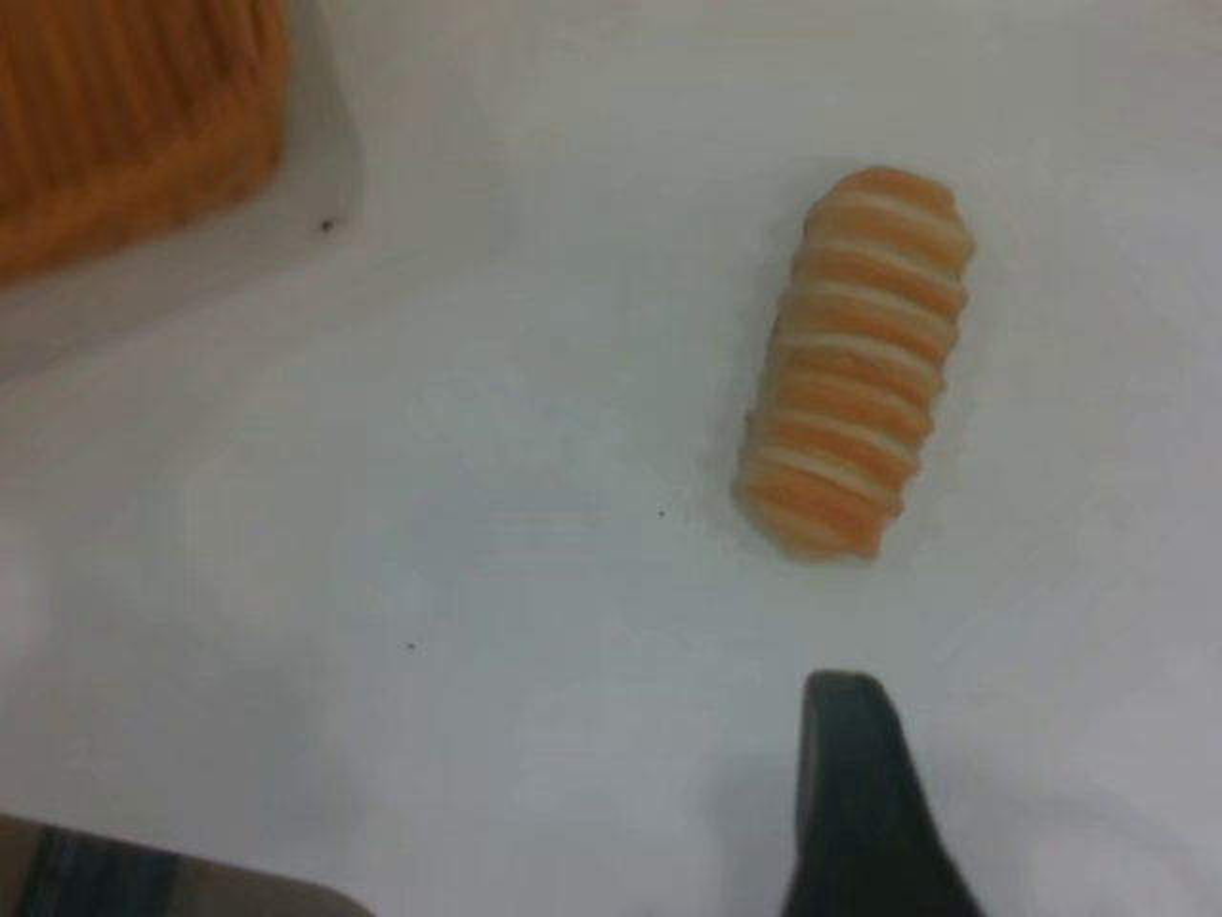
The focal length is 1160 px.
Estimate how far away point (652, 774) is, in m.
0.405
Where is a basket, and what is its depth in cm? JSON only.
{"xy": [142, 106], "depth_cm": 45.1}
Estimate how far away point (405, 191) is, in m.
0.466
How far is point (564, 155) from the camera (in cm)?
46.7
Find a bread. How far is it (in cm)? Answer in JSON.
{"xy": [875, 297], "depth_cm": 40.0}
